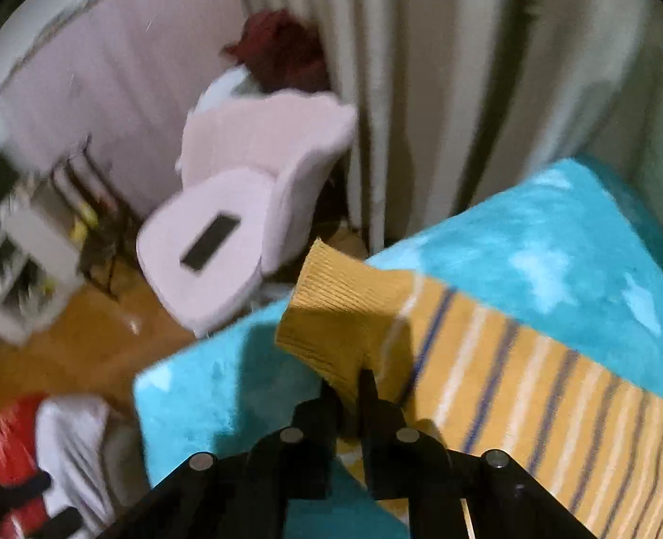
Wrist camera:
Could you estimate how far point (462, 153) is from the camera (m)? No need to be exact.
0.42

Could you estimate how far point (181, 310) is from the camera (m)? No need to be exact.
0.55

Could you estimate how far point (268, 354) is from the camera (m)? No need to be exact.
0.15

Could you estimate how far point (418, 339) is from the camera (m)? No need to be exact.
0.12

